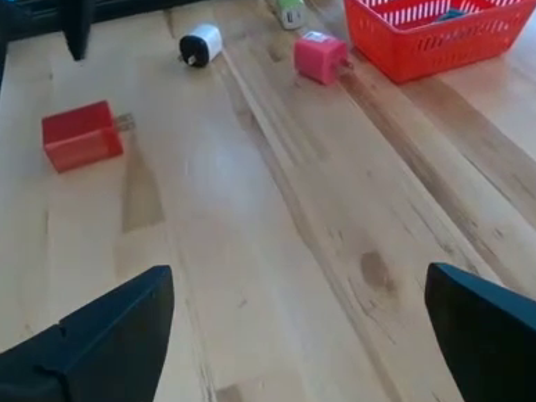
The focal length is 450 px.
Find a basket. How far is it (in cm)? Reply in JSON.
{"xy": [416, 45], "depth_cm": 37.6}
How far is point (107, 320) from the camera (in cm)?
7.4
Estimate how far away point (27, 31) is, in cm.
53.2
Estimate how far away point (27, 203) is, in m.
0.340
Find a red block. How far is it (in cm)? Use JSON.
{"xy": [81, 136], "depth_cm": 34.9}
